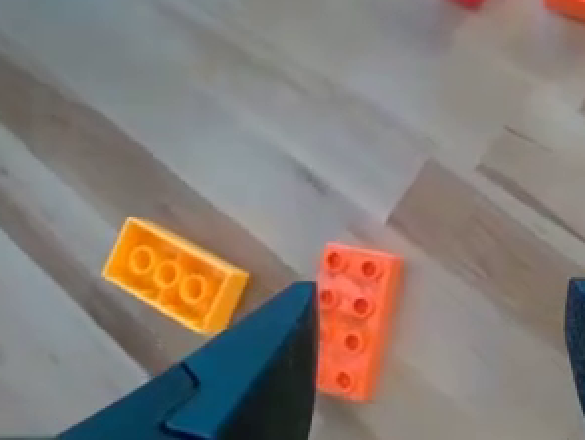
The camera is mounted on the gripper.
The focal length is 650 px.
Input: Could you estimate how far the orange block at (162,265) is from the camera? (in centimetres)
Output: About 30.5 centimetres.
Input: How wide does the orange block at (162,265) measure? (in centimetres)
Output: About 3.5 centimetres.
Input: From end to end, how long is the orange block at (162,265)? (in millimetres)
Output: About 67 millimetres.
